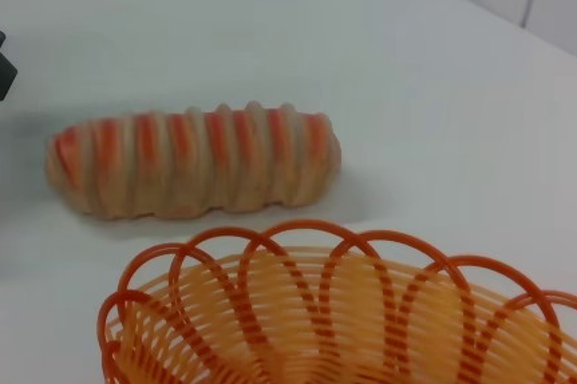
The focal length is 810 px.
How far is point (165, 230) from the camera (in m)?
0.403
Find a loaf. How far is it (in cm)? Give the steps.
Pixel: (196, 162)
Edge pixels: (47, 177), (341, 148)
Apparent span = √((341 - 47)² + (177 - 148)²) = 295 px
Actual span ≈ 14.9 cm
Distance from the camera = focal length × actual span / apparent span = 810 × 14.9 / 295 = 40.9 cm
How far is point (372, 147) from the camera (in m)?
0.475
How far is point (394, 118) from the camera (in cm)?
50.7
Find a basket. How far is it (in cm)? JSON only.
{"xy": [356, 365], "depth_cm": 31.6}
